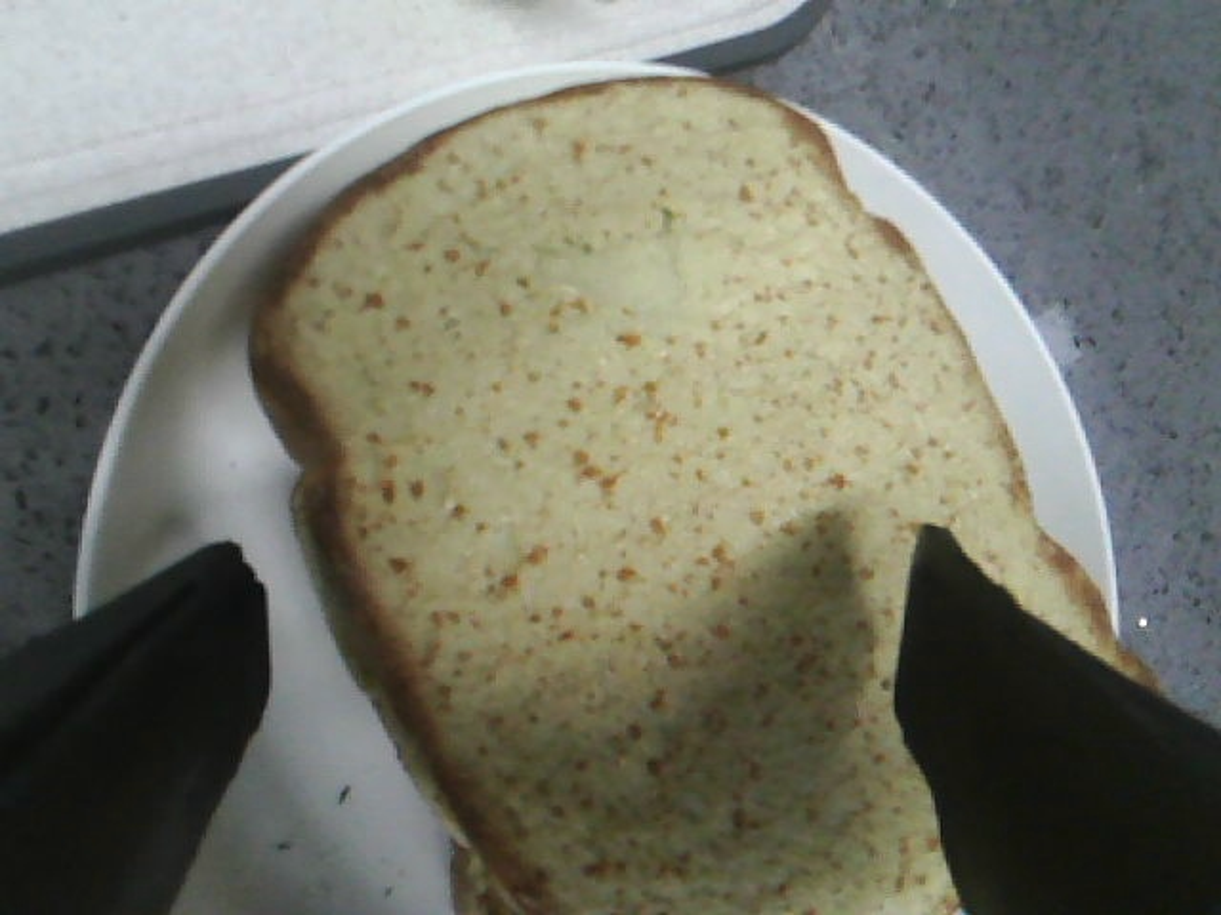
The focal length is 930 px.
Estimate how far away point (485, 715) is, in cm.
12.4
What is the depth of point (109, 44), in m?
0.15
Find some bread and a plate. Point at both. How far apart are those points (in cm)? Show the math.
Bread: at (624, 405), depth ≈ 13.1 cm
Plate: at (319, 830), depth ≈ 13.9 cm
Offset across the image ≈ 7.7 cm
Depth offset = 13.9 - 13.1 = 0.8 cm
Straight-line distance = √(offset across the image² + depth offset²) = √(7.7² + 0.8²) = 7.7 cm
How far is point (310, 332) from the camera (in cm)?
12.9
